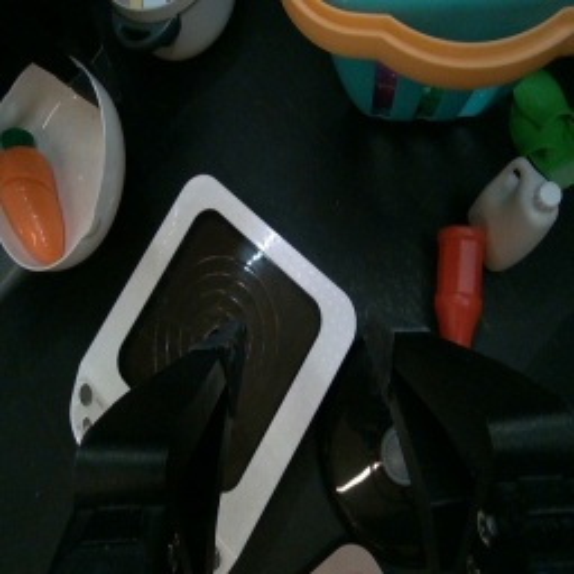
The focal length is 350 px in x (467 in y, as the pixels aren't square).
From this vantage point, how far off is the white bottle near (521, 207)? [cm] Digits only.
20.9

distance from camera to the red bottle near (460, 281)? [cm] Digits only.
23.4

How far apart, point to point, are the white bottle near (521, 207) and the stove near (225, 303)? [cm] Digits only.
19.6

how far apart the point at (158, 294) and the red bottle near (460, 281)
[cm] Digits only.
21.5

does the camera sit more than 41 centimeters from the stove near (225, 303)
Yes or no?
no

